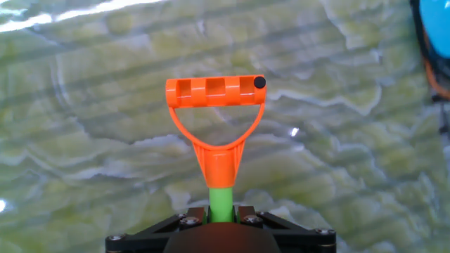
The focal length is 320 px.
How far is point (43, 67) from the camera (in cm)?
31.7
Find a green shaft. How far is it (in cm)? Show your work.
Position in the image: (221, 194)
Edges: (210, 205), (232, 204)
Span in pixels = √((232 - 210)² + (205 - 204)²) = 22 px
Physical span ≈ 1.0 cm
Distance = focal length × physical span / span in pixels = 320 × 1.0 / 22 = 14.5 cm
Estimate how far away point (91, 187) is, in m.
0.324
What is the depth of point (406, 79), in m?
0.388
